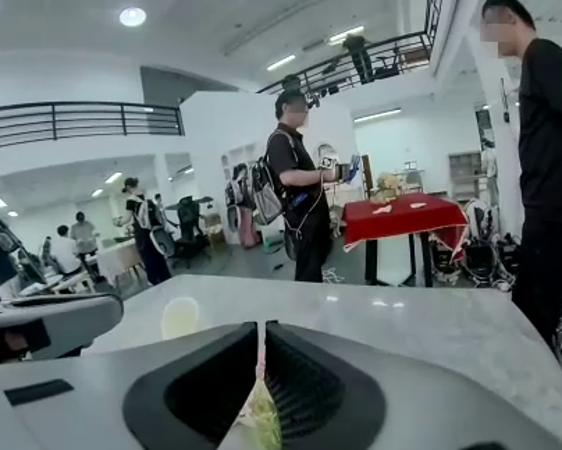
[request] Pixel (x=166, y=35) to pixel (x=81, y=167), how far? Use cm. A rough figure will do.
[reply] It comes to 405cm.
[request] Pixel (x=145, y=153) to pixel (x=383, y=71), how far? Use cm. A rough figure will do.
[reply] It comes to 551cm.
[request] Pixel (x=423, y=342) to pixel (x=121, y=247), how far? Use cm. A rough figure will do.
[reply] It comes to 336cm.
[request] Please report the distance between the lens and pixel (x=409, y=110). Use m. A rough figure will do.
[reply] 4.30m.
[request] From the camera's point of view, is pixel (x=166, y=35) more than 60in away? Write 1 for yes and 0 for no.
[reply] 1
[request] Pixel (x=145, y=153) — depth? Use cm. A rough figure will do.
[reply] Around 382cm.
